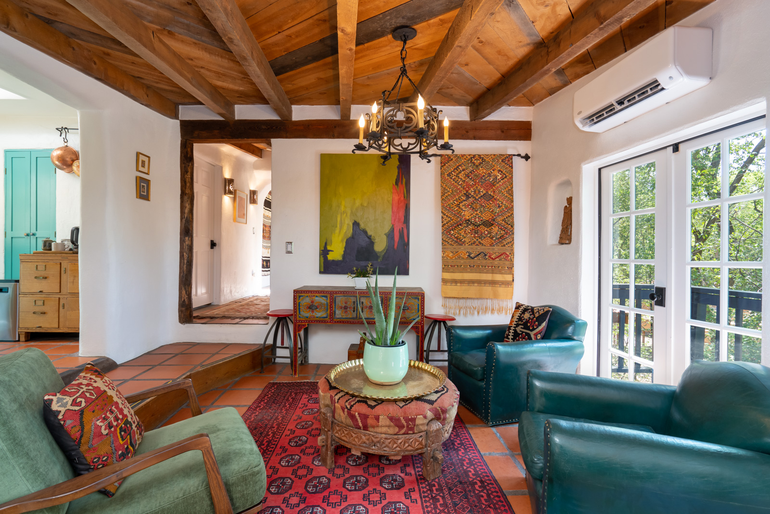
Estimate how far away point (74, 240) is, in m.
3.871
